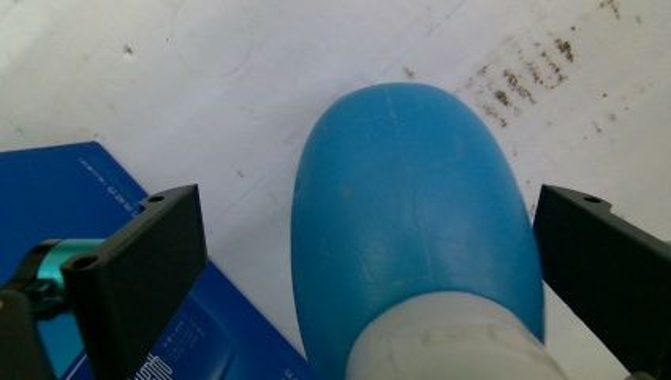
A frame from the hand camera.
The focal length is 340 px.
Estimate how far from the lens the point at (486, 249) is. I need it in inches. 2.5 in.
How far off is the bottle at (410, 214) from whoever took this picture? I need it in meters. 0.062 m.
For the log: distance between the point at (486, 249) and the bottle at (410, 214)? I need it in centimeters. 1.5 cm.
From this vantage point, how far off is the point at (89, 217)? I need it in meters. 0.177 m.
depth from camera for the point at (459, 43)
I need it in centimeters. 20.7 cm.
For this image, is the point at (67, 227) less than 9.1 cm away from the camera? No.
